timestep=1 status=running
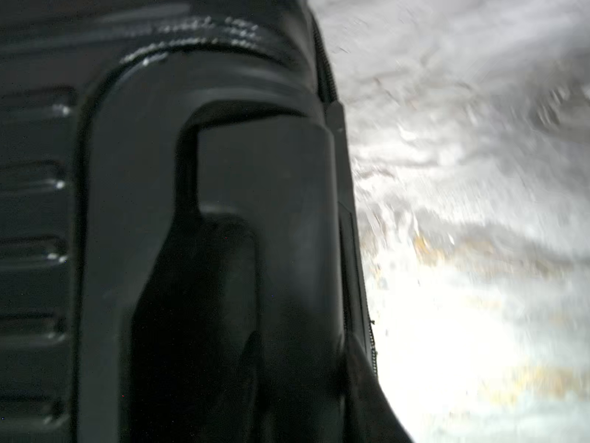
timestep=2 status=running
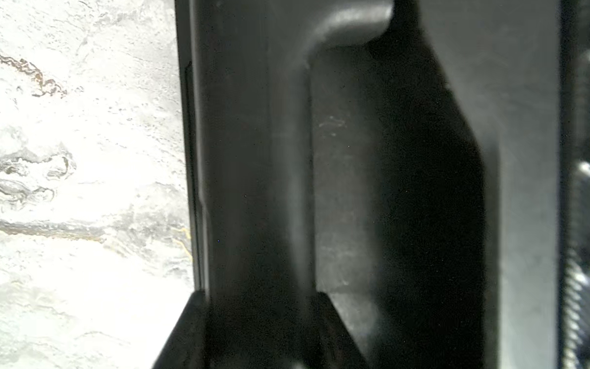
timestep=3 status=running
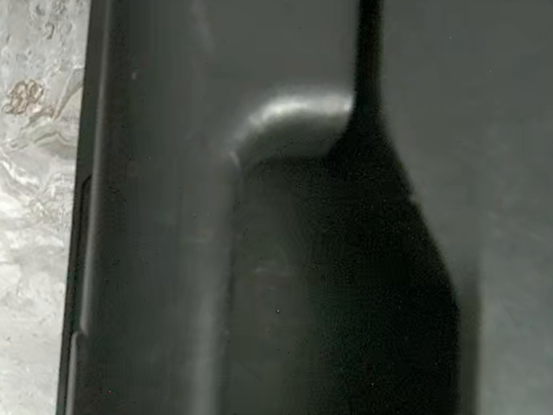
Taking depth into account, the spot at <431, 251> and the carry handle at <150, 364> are forty-five millimetres apart.
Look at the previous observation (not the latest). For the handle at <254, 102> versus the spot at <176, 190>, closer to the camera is the handle at <254, 102>.
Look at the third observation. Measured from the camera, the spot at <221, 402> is eighty millimetres away.
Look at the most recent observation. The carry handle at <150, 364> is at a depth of seventy-eight millimetres.
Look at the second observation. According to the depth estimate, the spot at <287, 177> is seventy-five millimetres from the camera.
